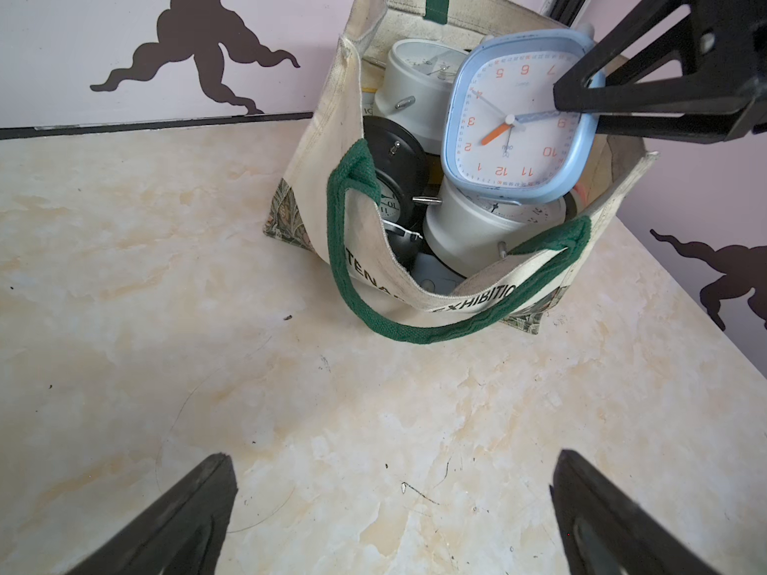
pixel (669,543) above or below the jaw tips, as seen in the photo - below
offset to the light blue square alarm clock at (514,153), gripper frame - 82 mm right; 62 mm up; 166 mm forward
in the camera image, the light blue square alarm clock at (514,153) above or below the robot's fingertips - above
